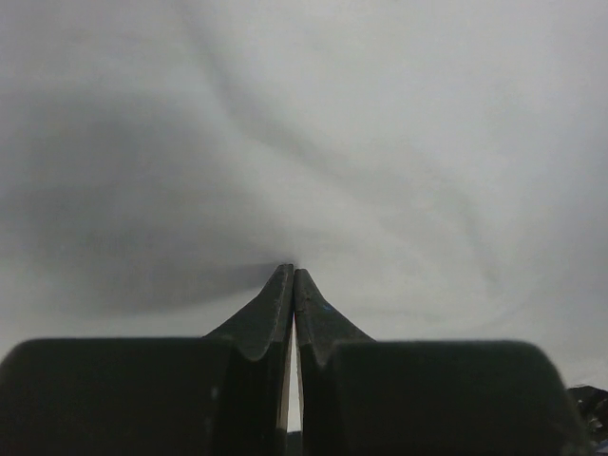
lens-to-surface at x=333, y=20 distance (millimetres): 105
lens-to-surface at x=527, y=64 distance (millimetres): 128
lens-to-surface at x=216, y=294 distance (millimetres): 150
